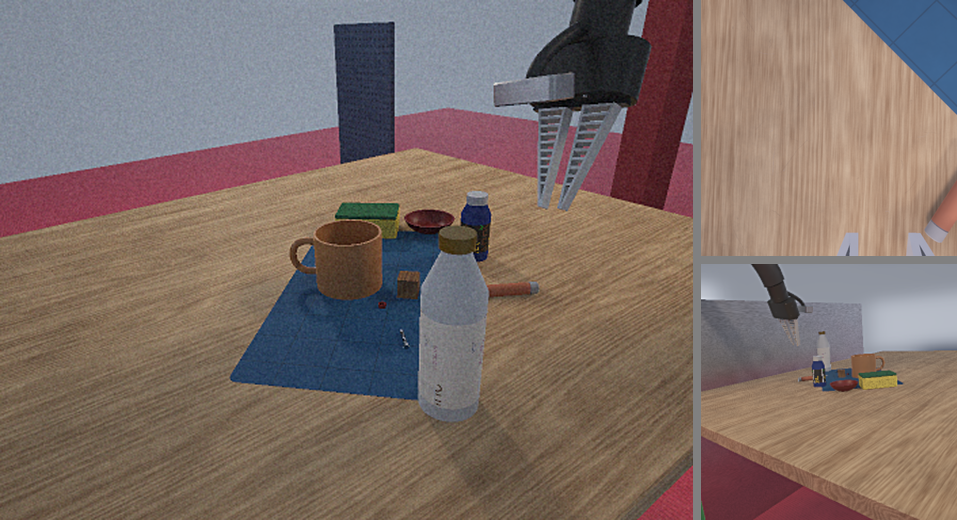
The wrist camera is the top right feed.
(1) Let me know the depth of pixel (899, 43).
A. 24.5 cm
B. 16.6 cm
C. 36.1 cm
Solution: A
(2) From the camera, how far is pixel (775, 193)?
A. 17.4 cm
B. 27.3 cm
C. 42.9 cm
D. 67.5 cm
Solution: B
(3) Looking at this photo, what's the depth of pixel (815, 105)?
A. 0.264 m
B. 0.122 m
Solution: A
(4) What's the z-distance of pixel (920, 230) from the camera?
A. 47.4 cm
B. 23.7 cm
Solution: B
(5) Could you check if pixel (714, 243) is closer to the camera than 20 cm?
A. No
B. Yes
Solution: A
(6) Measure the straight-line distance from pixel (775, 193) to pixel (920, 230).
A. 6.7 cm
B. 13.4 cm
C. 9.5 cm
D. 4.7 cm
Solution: B
